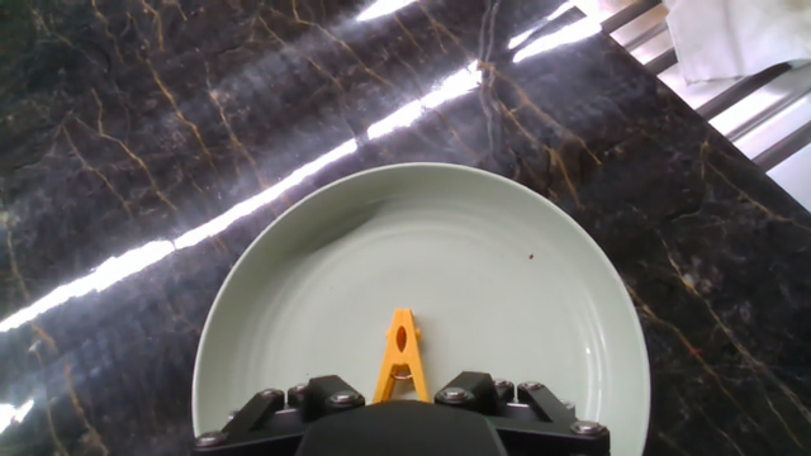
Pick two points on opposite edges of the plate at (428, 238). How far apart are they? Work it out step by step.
Physical span ≈ 19.0 cm
Edge pixels: (218, 293), (635, 314)
Span in the image = √((635 − 218)² + (314 − 293)²) = 418 px
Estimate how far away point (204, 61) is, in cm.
38.2
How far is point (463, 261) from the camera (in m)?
0.291
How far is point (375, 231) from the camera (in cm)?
30.2
